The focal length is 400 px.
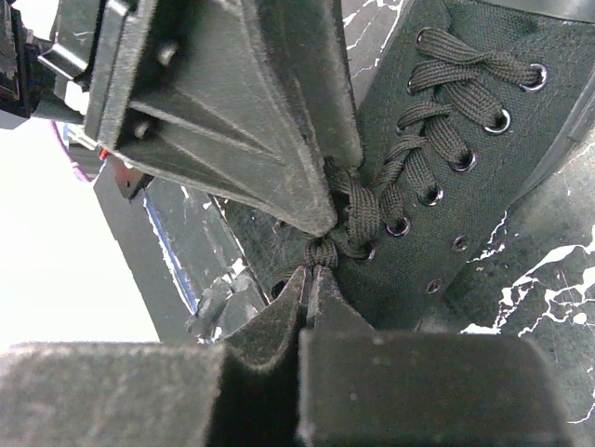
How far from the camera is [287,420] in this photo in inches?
2.31

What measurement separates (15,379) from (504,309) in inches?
7.10

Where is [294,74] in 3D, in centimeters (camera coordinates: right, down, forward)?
(-0.1, -4.5, 12.3)

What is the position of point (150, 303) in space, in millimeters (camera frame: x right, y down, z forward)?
(-123, 67, 348)

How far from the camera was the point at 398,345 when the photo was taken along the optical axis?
1.28 inches

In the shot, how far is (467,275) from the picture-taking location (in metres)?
0.181

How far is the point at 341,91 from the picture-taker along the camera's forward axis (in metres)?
0.144

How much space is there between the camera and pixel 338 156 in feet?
0.516

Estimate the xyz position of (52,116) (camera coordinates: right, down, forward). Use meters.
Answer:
(-0.212, -0.093, 0.369)

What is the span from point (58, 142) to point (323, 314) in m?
0.457

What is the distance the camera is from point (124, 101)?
4.70 inches

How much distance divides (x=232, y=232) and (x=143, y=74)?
17.3cm

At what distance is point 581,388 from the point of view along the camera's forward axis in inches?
5.99

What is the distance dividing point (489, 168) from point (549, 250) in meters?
0.057

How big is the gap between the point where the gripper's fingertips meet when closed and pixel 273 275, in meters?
0.110

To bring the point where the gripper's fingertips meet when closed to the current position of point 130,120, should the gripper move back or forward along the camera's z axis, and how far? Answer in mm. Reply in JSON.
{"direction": "back", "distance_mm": 20}

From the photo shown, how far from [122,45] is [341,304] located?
0.285 feet

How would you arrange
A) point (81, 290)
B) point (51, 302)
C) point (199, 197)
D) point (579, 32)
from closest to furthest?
point (579, 32) < point (199, 197) < point (81, 290) < point (51, 302)

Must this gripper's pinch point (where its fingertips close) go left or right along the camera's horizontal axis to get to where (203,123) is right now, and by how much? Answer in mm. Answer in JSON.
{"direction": "left", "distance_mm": 35}

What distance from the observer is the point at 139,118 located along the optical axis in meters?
0.134

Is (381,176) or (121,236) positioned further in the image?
(121,236)

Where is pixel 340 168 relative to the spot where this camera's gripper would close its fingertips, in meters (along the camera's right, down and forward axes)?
(0.011, -0.040, 0.004)

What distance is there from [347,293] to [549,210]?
0.303 ft

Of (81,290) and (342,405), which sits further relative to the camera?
(81,290)

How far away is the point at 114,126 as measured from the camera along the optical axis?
0.126m

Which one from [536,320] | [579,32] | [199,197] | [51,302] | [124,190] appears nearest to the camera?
[579,32]

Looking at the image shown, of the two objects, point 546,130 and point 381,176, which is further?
point 381,176
